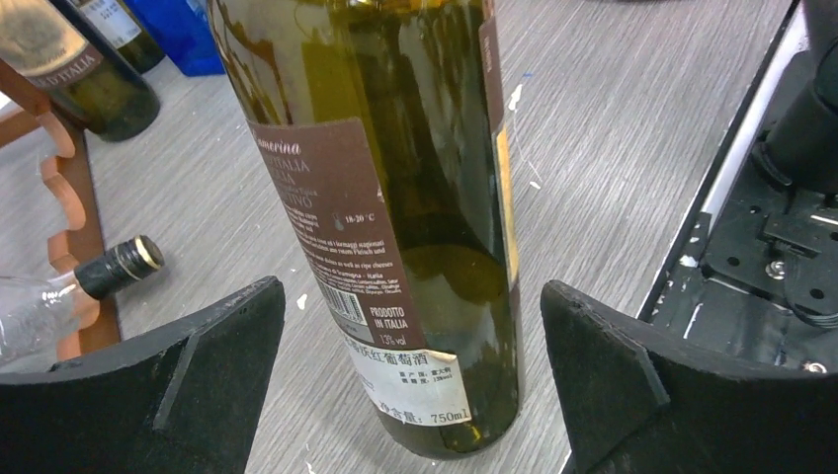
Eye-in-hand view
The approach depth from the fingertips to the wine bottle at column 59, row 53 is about 257 mm.
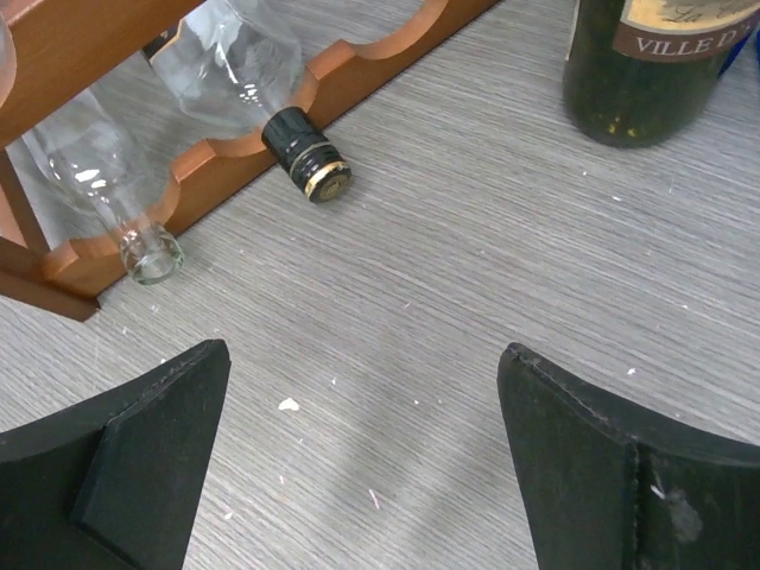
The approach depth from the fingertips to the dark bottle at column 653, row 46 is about 124 mm.
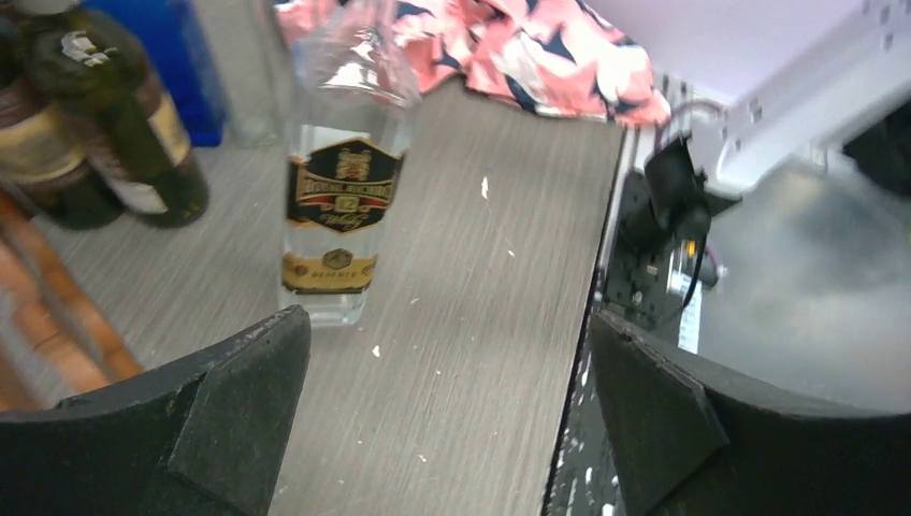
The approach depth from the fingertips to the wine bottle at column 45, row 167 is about 207 mm.
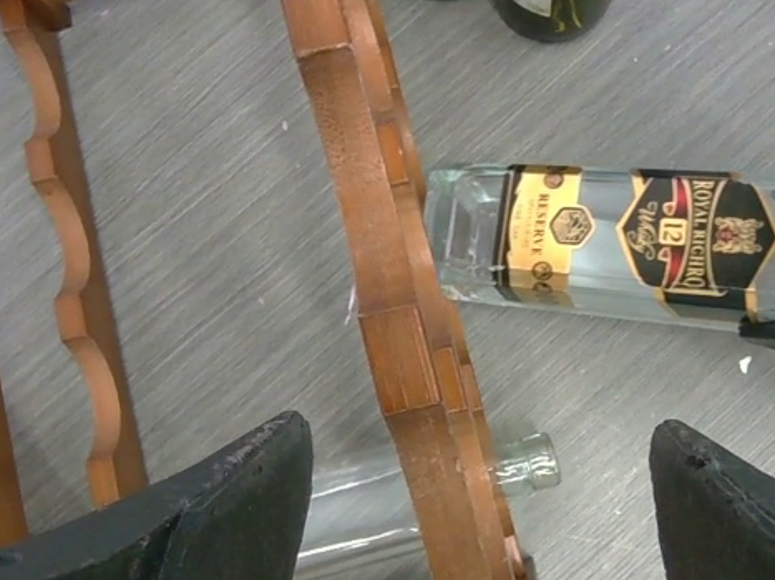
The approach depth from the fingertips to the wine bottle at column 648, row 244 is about 158 mm.
